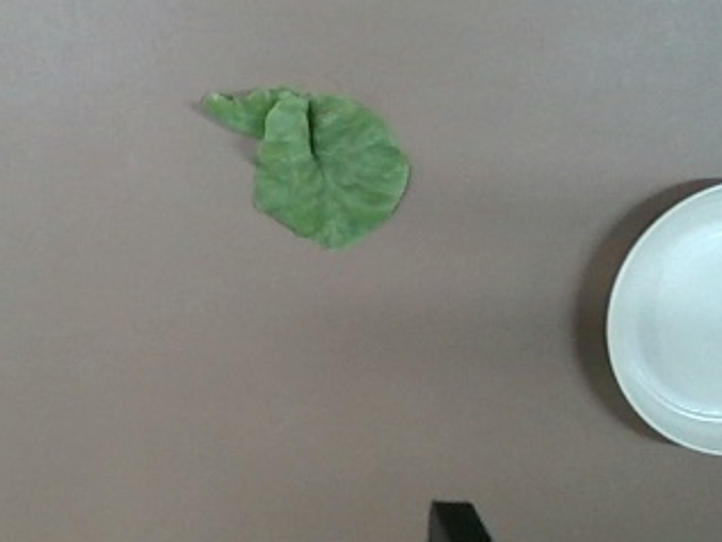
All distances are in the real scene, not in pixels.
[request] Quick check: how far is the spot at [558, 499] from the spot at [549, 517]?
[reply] Roughly 1.6 centimeters
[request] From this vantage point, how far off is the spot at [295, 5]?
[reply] Roughly 60.1 centimeters
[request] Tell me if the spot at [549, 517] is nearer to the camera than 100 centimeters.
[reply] Yes
